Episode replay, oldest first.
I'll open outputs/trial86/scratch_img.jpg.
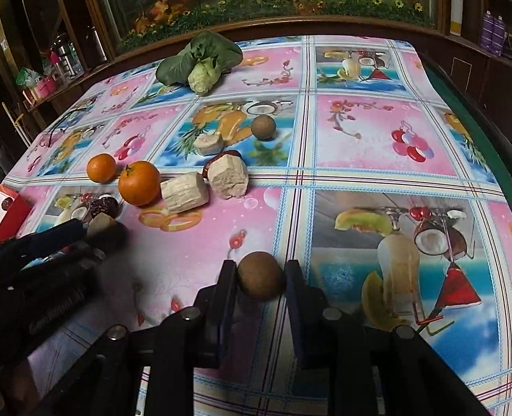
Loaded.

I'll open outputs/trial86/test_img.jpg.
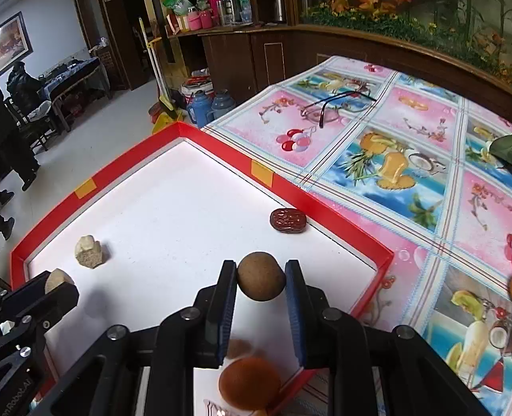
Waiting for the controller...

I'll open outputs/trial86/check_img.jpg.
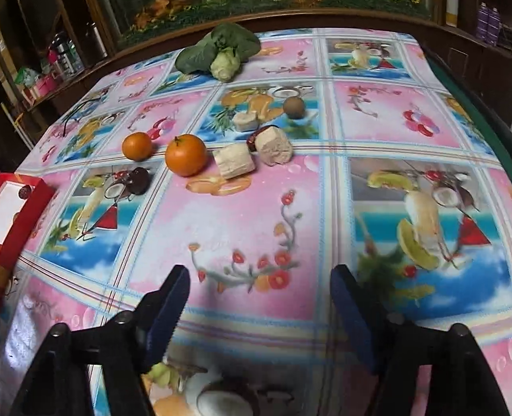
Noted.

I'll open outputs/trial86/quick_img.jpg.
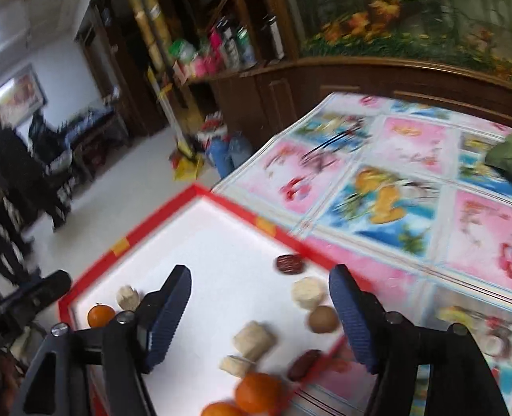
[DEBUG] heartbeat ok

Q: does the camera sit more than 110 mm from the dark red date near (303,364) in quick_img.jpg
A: Yes.
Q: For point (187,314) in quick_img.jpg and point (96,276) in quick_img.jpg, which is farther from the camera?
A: Point (96,276) in quick_img.jpg.
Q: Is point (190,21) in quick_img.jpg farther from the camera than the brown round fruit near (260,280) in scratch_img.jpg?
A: Yes.
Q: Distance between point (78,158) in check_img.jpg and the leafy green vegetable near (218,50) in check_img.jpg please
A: Approx. 257 mm.
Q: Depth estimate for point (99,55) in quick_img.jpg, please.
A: Approx. 3251 mm.
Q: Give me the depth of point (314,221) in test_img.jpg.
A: Approx. 188 mm.
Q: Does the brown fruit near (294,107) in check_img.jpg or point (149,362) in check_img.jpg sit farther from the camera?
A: The brown fruit near (294,107) in check_img.jpg.
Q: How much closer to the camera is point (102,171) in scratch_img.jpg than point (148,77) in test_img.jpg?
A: 2946 mm.
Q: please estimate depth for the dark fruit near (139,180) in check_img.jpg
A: Approx. 196 mm.
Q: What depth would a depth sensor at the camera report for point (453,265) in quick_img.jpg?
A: Approx. 176 mm.
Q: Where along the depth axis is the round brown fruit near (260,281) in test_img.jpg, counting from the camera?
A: Approx. 107 mm.
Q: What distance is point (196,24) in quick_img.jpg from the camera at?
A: Approx. 1593 mm.
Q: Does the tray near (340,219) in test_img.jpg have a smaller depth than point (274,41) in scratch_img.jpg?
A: Yes.
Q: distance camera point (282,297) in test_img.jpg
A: Approx. 157 mm.
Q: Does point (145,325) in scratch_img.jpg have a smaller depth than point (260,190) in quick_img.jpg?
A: Yes.
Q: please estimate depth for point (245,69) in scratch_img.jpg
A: Approx. 336 mm.
